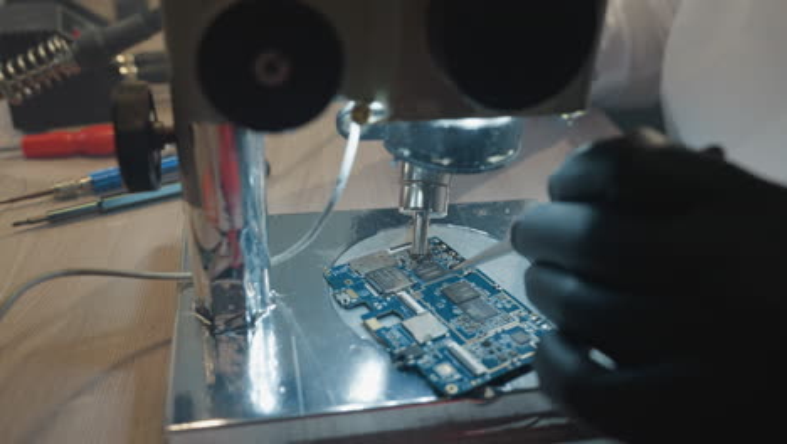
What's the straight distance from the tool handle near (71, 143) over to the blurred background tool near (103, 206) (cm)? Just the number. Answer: 6.7
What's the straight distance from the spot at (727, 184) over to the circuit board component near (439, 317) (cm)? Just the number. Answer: 12.3
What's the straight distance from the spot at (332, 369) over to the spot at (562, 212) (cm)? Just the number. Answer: 10.3
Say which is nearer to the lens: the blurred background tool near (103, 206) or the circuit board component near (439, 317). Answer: circuit board component
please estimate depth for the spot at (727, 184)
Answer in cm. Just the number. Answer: 32.9
